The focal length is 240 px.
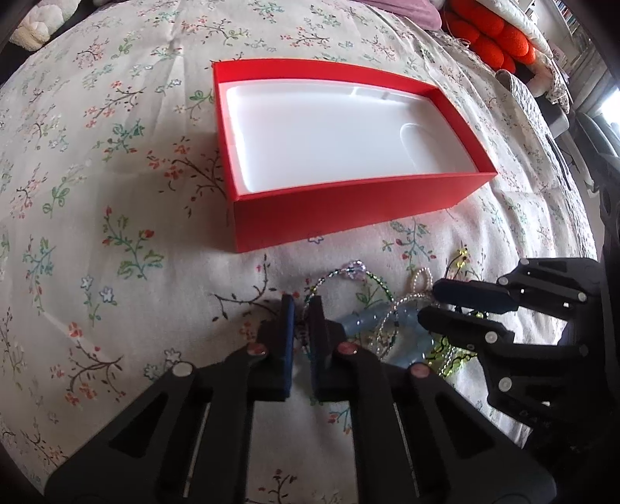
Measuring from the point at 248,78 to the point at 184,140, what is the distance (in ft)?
0.194

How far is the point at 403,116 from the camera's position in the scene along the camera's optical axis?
0.145 m

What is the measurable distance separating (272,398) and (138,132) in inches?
7.01

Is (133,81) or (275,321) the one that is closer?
(275,321)

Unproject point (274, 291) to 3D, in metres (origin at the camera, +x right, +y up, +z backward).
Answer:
(-0.013, -0.024, -0.119)

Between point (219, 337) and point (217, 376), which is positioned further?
point (219, 337)

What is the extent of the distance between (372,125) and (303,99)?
0.150ft

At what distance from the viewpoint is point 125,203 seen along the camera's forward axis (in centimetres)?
11.2

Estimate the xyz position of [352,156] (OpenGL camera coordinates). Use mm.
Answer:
(28, 46, -117)

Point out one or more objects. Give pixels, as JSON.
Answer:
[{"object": "thin green-and-purple beaded strand", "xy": [352, 273]}]

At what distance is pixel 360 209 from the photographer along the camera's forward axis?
113 mm

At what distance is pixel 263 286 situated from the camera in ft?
0.389

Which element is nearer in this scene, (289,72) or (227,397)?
(227,397)

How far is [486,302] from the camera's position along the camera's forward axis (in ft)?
0.355

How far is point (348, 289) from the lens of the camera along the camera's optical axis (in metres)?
0.129

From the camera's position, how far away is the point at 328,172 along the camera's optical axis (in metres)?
0.109

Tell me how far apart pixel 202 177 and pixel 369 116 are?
0.111 meters

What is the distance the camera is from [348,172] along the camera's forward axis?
112 millimetres
